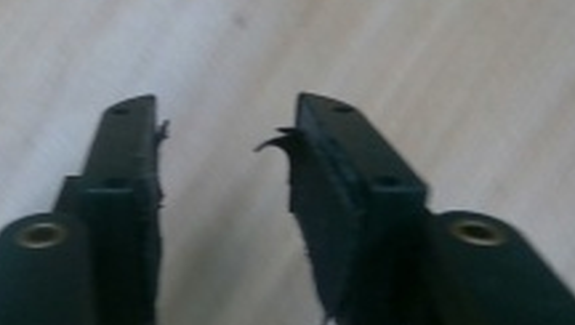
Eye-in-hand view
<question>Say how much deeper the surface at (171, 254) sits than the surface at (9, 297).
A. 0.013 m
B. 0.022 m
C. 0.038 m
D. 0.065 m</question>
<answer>D</answer>
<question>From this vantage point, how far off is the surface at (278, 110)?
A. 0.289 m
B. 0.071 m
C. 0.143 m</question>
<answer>C</answer>
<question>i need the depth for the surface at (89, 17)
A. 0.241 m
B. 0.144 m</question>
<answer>B</answer>
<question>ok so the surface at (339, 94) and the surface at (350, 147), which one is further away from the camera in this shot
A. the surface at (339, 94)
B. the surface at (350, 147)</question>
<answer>A</answer>
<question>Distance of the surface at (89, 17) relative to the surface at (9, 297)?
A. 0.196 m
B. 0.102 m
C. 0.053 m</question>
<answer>B</answer>
